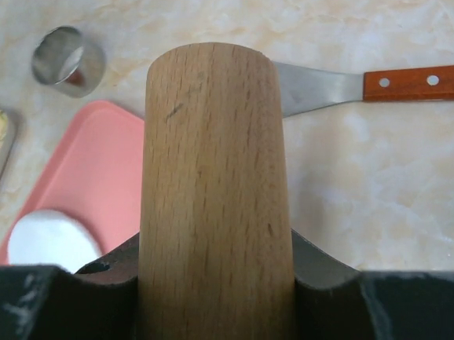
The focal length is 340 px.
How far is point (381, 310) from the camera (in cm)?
3.4
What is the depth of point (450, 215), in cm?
22.3
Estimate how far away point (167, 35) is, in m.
0.34
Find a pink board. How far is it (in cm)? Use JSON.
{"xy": [88, 183], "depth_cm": 33.4}
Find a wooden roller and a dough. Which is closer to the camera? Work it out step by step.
Wooden roller: pixel (215, 257), depth ≈ 7.0 cm
Dough: pixel (51, 239), depth ≈ 31.3 cm
Depths: 7.0 < 31.3
Closer to the camera: wooden roller
